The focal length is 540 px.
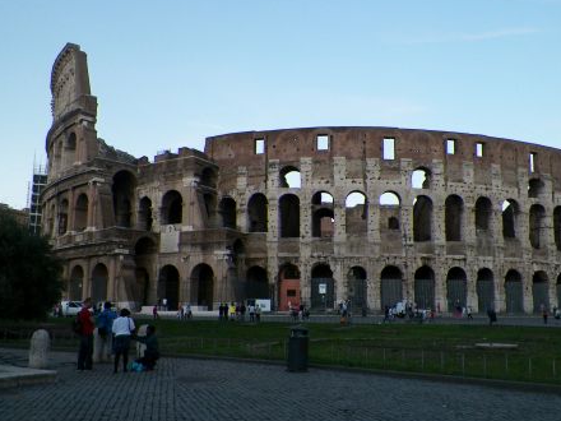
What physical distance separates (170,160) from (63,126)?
11733 millimetres

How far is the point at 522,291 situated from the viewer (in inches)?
1587

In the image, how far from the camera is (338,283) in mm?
38070

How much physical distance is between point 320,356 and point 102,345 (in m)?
5.70

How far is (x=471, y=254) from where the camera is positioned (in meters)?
39.3

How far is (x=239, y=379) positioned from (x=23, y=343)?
426 inches

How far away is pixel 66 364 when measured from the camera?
14.0 meters

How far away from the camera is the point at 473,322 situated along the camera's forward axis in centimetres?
2968

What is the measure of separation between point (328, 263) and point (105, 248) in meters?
16.0

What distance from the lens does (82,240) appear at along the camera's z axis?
4175 cm

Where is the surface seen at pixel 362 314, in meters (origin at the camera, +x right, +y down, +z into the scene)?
(5.29, 6.68, 34.62)

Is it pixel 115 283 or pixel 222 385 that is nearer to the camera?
pixel 222 385

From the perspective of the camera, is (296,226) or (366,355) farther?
(296,226)

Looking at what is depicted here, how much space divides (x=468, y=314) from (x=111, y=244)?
80.9ft

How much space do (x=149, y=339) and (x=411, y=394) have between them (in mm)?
6383

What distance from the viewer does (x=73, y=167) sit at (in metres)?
44.3

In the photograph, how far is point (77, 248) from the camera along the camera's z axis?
42.0m

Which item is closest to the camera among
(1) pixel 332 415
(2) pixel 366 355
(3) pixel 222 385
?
(1) pixel 332 415

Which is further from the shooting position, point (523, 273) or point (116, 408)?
point (523, 273)

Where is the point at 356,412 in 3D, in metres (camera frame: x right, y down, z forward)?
(1.11, 2.94, 7.83)

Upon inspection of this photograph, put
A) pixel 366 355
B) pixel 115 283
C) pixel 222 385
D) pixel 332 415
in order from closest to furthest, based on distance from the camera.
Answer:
pixel 332 415, pixel 222 385, pixel 366 355, pixel 115 283

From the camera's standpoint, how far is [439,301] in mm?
38369

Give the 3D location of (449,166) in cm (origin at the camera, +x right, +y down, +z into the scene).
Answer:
(1278, -332, 4047)
